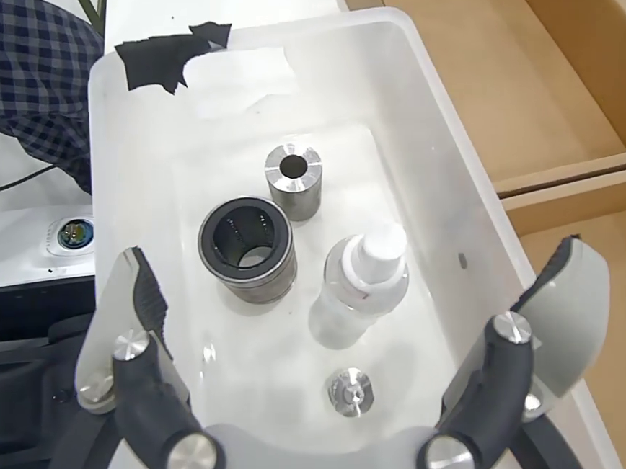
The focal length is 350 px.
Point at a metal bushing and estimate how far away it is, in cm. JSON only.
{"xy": [244, 238], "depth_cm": 22.1}
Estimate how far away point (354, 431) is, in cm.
21.4
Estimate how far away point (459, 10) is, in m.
0.359
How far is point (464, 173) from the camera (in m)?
0.182
